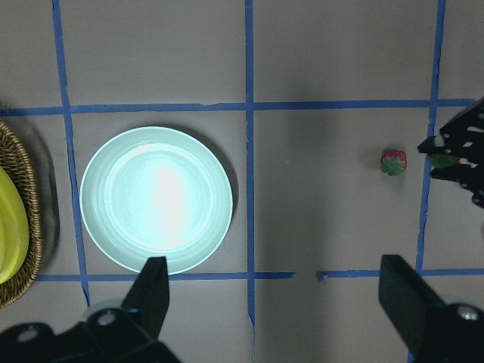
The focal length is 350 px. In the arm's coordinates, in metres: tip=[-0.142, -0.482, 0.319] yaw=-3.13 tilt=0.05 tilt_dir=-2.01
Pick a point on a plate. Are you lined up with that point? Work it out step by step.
Plate: at (155, 196)
Spot straight below the gripper: (256, 170)
Offset right in the image ≈ -0.137 m
Offset up in the image ≈ -0.032 m
Image right, in the arm's axes = (cos(yaw), sin(yaw)) = (cos(-3.13), sin(-3.13)) = (-1.000, -0.012)
Image up, in the arm's axes = (-sin(yaw), cos(yaw)) = (0.012, -1.000)
Move = offset right × image right + offset up × image up = -0.137 × (-1.000, -0.012) + (-0.032) × (0.012, -1.000) = (0.137, 0.034) m
New position = tip + move = (-0.142, -0.482) + (0.137, 0.034) = (-0.005, -0.448) m
Distance to move = √(0.137² + 0.034²) = 0.141 m
Lined up (within 0.02 m)? 0.141 ≥ 0.02, so no
